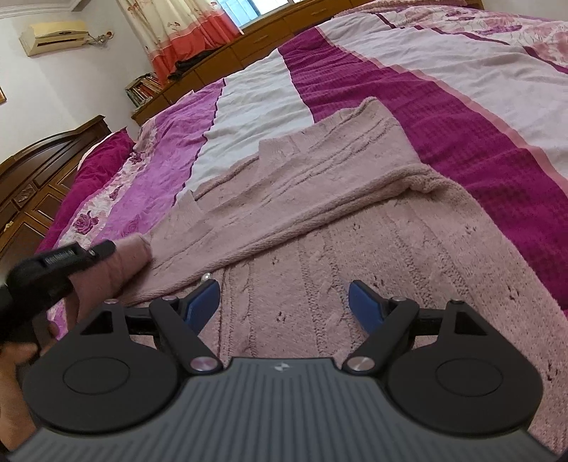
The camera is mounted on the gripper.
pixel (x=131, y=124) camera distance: 2257 millimetres
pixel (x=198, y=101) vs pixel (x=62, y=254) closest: pixel (x=62, y=254)
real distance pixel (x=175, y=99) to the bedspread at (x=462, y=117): 2572 millimetres
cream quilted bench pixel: not in this picture
